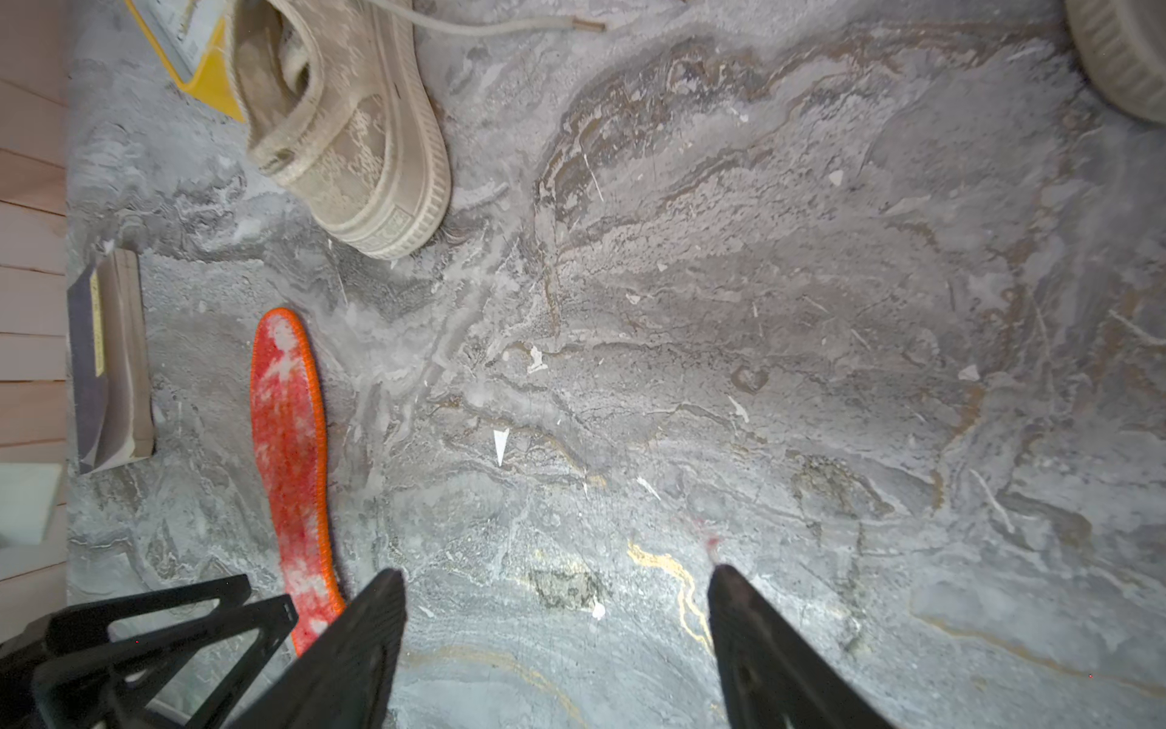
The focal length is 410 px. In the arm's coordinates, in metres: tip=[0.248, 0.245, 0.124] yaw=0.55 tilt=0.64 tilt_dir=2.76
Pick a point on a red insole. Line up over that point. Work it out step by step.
Red insole: at (289, 434)
Where the gripper would land: (657, 480)
Error right in the image ≈ -0.254 m
Error up in the image ≈ 0.006 m
Image right, in the arm's axes = (cos(yaw), sin(yaw)) = (cos(0.55), sin(0.55)) = (0.853, 0.523)
Image up, in the arm's axes = (-sin(yaw), cos(yaw)) = (-0.523, 0.853)
Move = error right × image right + error up × image up = -0.254 × (0.853, 0.523) + 0.006 × (-0.523, 0.853) = (-0.220, -0.128) m
New position = tip + move = (0.248, 0.245) + (-0.220, -0.128) = (0.028, 0.117) m
Distance to move = √((-0.220)² + (-0.128)²) = 0.255 m
Lined up already (within 0.02 m)? 0.255 ≥ 0.02, so no
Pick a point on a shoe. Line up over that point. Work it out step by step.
Shoe: at (346, 143)
Where the gripper would land: (657, 480)
Error right in the image ≈ -0.136 m
Error up in the image ≈ 0.151 m
Image right, in the arm's axes = (cos(yaw), sin(yaw)) = (cos(0.55), sin(0.55)) = (0.853, 0.523)
Image up, in the arm's axes = (-sin(yaw), cos(yaw)) = (-0.523, 0.853)
Move = error right × image right + error up × image up = -0.136 × (0.853, 0.523) + 0.151 × (-0.523, 0.853) = (-0.195, 0.058) m
New position = tip + move = (0.248, 0.245) + (-0.195, 0.058) = (0.053, 0.303) m
Distance to move = √((-0.195)² + 0.058²) = 0.203 m
Lined up already (within 0.02 m)? 0.203 ≥ 0.02, so no
